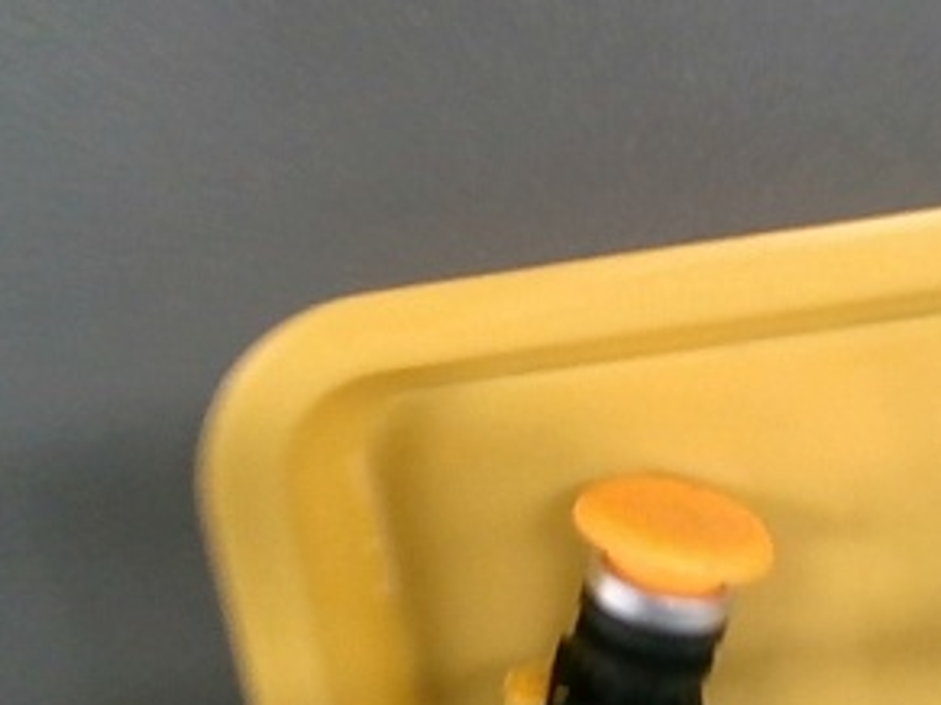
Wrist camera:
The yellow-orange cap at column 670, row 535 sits 0.234 meters from the camera.
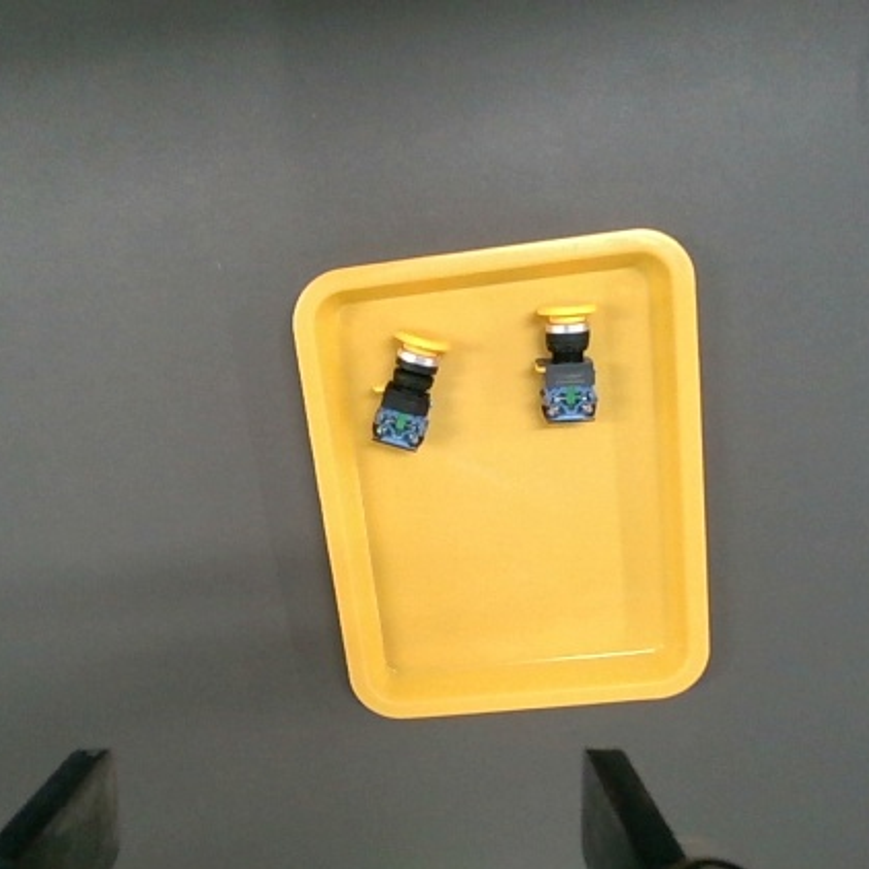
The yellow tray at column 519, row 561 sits 0.596 meters from the camera.
